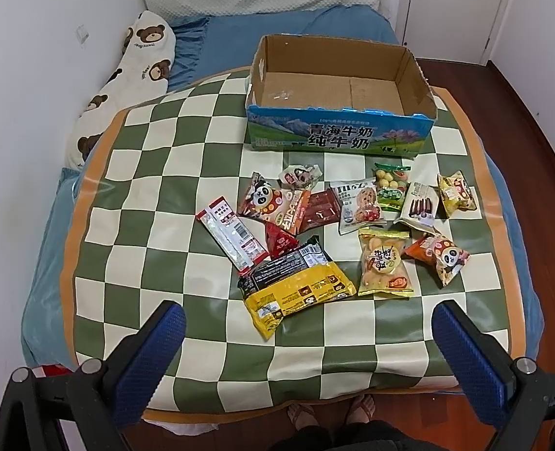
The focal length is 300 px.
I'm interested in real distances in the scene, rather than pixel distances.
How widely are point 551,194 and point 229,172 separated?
77.10 inches

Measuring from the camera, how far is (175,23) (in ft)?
5.242

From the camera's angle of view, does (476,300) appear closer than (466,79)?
Yes

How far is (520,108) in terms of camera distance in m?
1.649

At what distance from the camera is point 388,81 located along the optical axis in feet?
2.110

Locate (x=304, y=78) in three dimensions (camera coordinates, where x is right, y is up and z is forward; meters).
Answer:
(0.058, 0.344, 0.649)

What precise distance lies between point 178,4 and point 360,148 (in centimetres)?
176.9

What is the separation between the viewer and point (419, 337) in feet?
1.345

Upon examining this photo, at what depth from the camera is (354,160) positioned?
559 mm

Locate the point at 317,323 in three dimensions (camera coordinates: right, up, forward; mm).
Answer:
(61, -152, 451)

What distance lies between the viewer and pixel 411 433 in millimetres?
910

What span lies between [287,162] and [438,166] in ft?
0.997

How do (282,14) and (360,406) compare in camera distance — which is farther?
(282,14)

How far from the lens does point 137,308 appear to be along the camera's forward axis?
1.507 feet

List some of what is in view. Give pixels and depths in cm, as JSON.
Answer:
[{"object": "blue-sheeted bed", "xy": [257, 29], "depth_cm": 143.4}, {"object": "snacks", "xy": [384, 263], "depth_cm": 45.7}, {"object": "empty cardboard box", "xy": [334, 127], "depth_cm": 49.3}]

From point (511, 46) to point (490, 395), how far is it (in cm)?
268.8

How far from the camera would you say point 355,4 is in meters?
1.361
